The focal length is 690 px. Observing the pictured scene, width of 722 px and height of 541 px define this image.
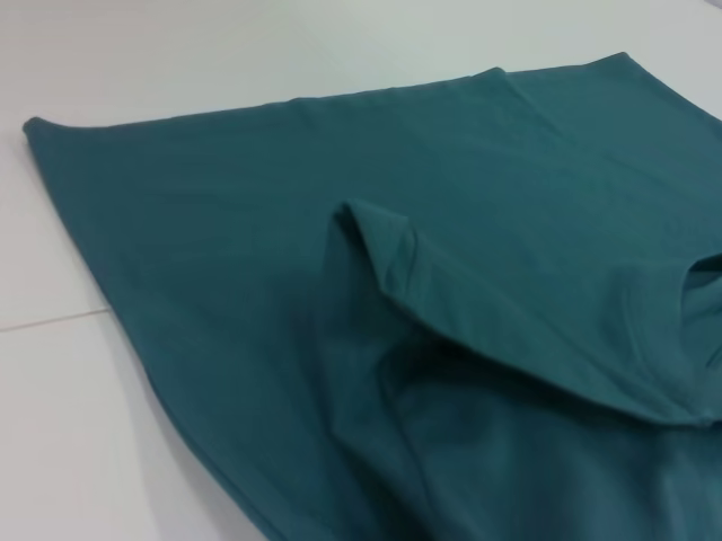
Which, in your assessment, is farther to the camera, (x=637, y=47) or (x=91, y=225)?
(x=637, y=47)

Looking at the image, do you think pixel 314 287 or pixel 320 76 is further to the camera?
pixel 320 76

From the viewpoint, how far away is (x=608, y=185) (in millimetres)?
478

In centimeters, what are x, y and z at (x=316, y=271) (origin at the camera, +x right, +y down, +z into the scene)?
(-1.9, -0.2, 35.9)

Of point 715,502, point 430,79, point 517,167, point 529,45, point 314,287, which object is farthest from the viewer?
point 529,45

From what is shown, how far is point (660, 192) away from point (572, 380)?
0.730ft

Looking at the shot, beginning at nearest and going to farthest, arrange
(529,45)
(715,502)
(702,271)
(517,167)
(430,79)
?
(715,502), (702,271), (517,167), (430,79), (529,45)

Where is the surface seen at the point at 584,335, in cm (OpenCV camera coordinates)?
(11.8, 3.1, 35.3)

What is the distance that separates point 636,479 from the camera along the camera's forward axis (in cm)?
28.8

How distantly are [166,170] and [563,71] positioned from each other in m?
0.389

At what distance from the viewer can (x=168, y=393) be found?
28.4 cm

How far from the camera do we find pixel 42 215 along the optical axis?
36.1cm

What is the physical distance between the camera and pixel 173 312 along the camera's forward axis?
319mm

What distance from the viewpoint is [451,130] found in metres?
0.507

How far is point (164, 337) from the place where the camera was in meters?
0.307

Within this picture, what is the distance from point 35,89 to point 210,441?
1.011 ft

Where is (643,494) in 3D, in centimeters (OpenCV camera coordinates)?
(11.8, 9.0, 28.3)

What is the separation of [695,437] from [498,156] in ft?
0.792

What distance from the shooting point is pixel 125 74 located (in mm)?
494

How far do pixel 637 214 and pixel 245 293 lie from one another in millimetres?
271

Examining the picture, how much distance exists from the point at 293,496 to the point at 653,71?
1.896ft

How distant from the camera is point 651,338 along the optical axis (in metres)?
0.359
